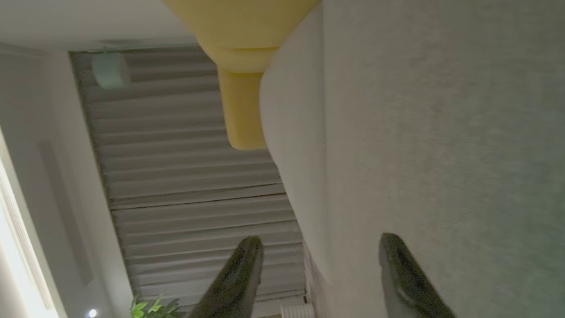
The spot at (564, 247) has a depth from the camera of 0.1m.
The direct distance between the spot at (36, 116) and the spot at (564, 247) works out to 3.9m.
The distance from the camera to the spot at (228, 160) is 3.8m.
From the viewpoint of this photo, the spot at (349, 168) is 0.3m away.
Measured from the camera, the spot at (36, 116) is 3.2m away.
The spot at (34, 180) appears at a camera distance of 3.1m.
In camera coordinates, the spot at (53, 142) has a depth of 3.4m.
